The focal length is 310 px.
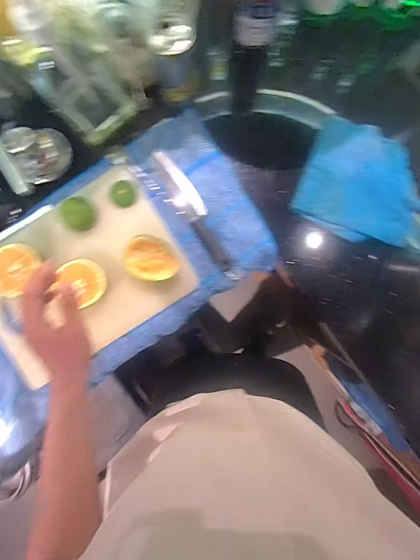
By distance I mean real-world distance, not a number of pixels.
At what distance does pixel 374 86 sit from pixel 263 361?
3.383ft

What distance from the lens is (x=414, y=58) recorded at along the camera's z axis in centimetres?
59.6

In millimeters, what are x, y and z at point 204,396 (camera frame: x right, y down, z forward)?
(-7, 157, 415)

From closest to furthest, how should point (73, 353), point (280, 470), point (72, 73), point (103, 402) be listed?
point (280, 470)
point (73, 353)
point (72, 73)
point (103, 402)

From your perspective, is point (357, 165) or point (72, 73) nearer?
point (72, 73)

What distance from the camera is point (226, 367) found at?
1.346 meters

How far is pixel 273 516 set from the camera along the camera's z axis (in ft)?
0.771

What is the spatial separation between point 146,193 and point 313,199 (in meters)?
0.291

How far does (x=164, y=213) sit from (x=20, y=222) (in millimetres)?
244

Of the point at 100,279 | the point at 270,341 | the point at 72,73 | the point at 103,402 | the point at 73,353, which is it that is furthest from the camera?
the point at 270,341

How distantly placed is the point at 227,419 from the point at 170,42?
0.476m

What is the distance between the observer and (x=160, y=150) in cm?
52.5

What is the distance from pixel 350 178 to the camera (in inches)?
20.44

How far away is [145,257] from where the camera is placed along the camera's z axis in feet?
1.622

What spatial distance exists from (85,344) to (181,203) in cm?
28.3

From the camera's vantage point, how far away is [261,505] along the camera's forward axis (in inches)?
9.69

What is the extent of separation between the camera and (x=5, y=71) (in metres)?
0.478

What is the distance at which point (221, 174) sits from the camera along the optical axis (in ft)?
1.737

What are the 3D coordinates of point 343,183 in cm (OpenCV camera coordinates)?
(22.9, -16.5, 52.2)

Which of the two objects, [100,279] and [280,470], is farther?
[100,279]

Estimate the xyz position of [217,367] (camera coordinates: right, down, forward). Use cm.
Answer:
(3.2, 38.5, 134.3)

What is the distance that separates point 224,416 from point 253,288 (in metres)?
1.000

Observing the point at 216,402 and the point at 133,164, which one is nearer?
the point at 216,402
